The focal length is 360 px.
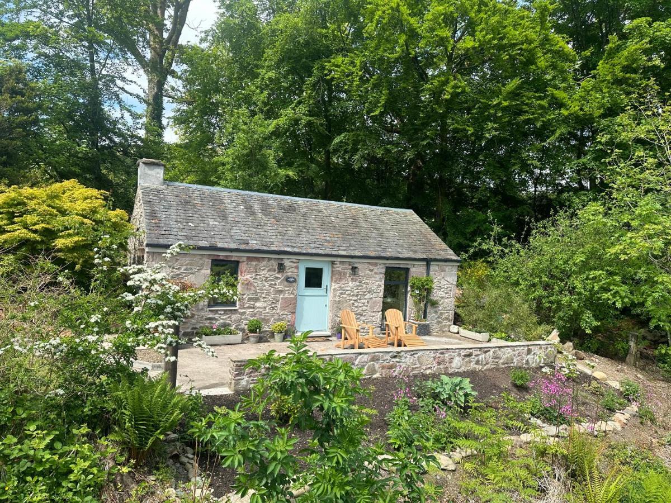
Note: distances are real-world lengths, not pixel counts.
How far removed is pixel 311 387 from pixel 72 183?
12987mm

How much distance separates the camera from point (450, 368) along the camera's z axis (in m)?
8.03

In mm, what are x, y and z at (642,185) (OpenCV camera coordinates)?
(8494, -1816, 9930)

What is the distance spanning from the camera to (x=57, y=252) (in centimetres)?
961

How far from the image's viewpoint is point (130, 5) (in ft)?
67.5

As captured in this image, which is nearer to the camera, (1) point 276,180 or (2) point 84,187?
(2) point 84,187

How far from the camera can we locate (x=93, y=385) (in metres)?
4.18

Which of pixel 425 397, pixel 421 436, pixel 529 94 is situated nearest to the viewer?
pixel 421 436

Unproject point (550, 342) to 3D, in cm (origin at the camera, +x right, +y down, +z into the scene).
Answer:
(561, 239, 938)

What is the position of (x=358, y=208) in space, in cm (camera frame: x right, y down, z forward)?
(91, -171, 1414)

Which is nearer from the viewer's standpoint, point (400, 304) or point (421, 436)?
point (421, 436)

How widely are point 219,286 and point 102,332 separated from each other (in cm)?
153

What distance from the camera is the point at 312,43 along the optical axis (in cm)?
2064

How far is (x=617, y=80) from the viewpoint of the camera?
15.0 metres

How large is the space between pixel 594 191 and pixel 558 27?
9.45 meters

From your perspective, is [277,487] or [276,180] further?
[276,180]

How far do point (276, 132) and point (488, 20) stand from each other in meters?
11.4

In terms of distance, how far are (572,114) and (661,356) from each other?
10.4 m

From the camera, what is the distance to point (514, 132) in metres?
18.0

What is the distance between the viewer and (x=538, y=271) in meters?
11.9

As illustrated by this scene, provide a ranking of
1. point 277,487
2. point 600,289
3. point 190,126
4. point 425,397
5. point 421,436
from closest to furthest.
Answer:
point 277,487 → point 421,436 → point 425,397 → point 600,289 → point 190,126

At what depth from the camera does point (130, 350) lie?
4.36 metres

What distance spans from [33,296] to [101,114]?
17.0 m
